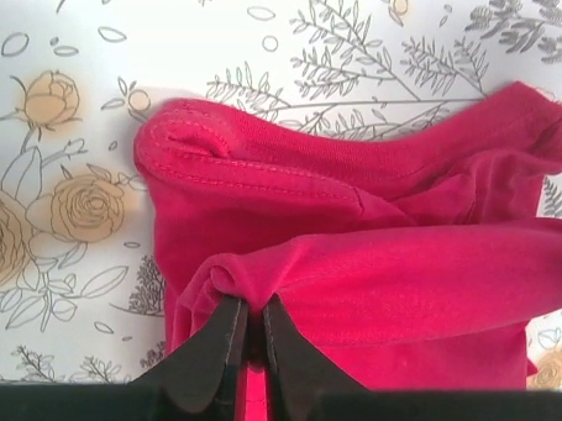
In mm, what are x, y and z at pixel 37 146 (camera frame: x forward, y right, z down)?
(164, -84, -22)

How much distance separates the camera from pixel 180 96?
0.595ft

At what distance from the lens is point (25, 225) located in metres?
0.169

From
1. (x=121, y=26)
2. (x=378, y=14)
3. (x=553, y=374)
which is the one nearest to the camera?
(x=121, y=26)

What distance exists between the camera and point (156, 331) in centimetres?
20.3

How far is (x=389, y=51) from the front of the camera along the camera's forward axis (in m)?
0.215

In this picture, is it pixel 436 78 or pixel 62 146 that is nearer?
pixel 62 146

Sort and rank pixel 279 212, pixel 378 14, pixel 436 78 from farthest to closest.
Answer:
pixel 436 78 > pixel 378 14 > pixel 279 212

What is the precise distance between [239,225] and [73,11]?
0.302ft

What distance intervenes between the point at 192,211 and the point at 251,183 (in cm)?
2.5

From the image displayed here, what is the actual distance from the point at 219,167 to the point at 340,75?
0.071 meters

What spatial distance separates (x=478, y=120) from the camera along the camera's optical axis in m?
0.236

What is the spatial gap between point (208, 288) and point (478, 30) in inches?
7.05

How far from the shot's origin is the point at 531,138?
0.812ft

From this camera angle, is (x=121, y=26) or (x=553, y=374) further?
(x=553, y=374)

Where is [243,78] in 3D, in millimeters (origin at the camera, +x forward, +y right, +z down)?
(190, -14, -51)

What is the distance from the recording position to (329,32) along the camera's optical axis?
0.200 meters

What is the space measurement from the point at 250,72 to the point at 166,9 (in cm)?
3.8

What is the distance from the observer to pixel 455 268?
0.633ft

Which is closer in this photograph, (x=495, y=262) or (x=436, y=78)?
(x=495, y=262)

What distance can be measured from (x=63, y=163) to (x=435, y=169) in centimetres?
15.8

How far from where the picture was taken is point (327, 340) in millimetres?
171

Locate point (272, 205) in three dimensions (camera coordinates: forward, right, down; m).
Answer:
(0.184, -0.003, -0.002)
